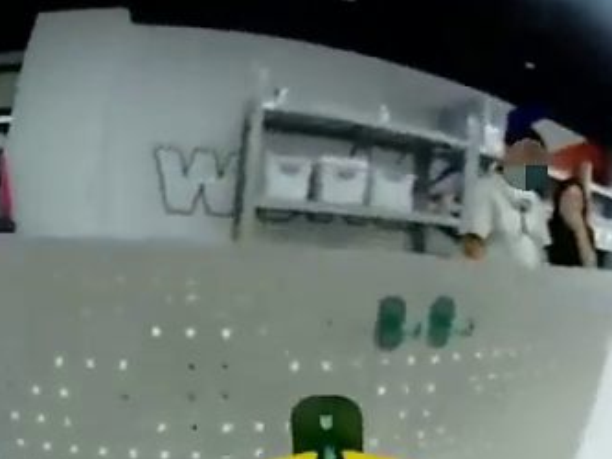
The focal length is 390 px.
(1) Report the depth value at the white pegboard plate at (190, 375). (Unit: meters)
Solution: 0.261 meters
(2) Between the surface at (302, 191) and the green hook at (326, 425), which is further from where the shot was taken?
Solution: the surface at (302, 191)
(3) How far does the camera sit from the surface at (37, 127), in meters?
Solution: 2.223 meters
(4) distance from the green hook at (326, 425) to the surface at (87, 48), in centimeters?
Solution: 306.5 centimeters
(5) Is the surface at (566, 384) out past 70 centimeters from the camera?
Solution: no
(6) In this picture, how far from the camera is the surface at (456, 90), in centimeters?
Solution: 325.1 centimeters
